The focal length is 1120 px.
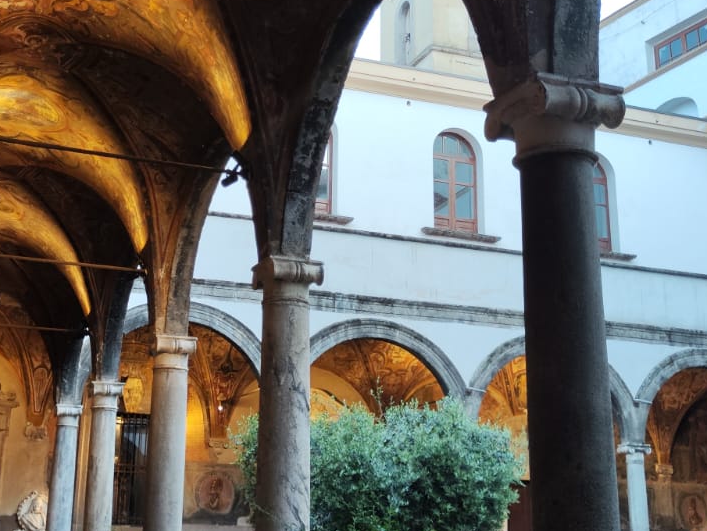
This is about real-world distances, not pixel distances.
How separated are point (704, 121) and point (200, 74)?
56.2ft

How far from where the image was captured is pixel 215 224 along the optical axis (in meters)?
16.4

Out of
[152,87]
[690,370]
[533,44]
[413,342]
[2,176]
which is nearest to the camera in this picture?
[533,44]

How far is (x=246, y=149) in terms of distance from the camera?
309 inches

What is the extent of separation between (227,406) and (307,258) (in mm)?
11748

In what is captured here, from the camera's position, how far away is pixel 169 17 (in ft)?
26.1

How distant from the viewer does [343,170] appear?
1904cm

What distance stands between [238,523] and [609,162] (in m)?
9.65

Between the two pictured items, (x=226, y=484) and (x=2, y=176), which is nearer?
(x=2, y=176)

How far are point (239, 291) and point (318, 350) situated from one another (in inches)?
56.3

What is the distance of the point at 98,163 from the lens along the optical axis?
11.1 metres

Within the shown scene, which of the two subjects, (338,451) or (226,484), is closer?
(338,451)

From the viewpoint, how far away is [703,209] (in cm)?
2275

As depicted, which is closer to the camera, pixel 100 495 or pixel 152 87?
pixel 152 87

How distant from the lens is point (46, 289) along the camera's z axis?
1621cm

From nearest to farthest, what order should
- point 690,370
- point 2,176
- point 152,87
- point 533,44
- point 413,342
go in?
point 533,44 → point 152,87 → point 2,176 → point 413,342 → point 690,370

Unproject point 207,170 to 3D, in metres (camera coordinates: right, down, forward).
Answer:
(-1.26, -0.82, 9.53)

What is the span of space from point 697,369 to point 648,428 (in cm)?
153

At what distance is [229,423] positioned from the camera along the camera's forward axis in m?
18.7

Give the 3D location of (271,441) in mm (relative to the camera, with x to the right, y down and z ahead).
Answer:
(-507, 1065, 6881)

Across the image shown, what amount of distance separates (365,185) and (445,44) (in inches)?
331

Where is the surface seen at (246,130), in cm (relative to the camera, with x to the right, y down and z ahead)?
(-76, -96, 784)

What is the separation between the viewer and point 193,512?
18019 millimetres
